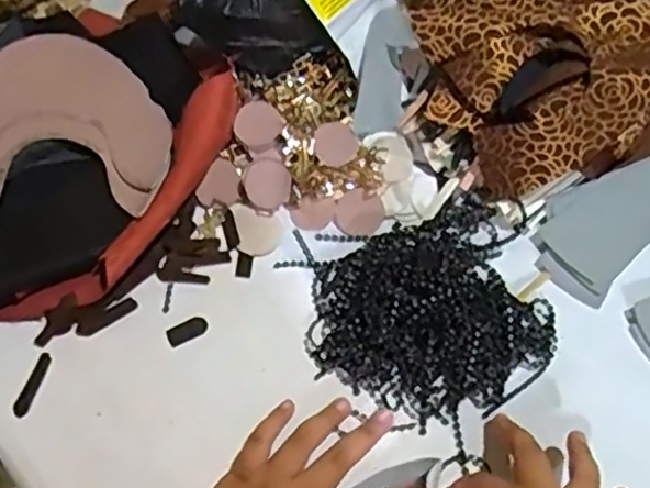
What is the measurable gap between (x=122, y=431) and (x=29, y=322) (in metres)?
0.098

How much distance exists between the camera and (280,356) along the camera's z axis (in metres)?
0.484

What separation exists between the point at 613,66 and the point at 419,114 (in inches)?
5.29

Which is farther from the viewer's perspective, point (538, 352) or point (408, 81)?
point (408, 81)

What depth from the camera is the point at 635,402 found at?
0.480 metres

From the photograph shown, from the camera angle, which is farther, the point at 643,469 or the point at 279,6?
the point at 279,6

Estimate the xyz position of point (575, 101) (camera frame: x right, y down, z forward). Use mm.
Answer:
(168, -96, 488)

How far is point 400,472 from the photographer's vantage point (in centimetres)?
45.4

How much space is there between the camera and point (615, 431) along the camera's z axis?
0.472 m

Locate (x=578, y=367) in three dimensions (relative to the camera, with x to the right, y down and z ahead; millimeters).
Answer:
(169, 83, 486)

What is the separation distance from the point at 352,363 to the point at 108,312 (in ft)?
0.559

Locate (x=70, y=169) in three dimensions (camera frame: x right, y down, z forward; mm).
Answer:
(-184, -54, 514)

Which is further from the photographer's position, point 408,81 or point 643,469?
point 408,81

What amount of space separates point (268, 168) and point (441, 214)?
131mm

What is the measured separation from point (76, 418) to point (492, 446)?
0.877 ft

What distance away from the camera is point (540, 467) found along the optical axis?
405 mm

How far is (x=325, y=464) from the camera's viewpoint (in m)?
0.423

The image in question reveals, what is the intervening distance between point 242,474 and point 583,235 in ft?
0.958

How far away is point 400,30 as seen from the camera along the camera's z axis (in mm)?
558

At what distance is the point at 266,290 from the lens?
0.503m

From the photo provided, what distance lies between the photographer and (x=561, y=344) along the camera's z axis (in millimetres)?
492
